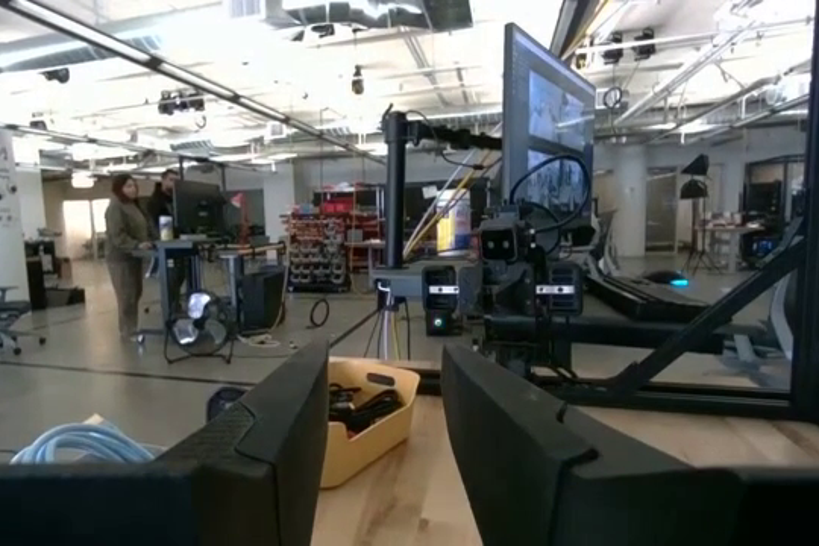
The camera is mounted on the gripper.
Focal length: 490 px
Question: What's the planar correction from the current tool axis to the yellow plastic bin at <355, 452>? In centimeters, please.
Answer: It's 0.3 centimeters right and 26.0 centimeters down.

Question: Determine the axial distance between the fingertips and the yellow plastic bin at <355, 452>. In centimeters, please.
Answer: 28.5 centimeters along the approach axis.

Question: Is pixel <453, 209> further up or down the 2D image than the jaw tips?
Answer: Pixel <453, 209> is further up in the 2D image.

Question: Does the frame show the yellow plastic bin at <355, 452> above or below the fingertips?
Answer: The yellow plastic bin at <355, 452> appears below the fingertips in the frame.

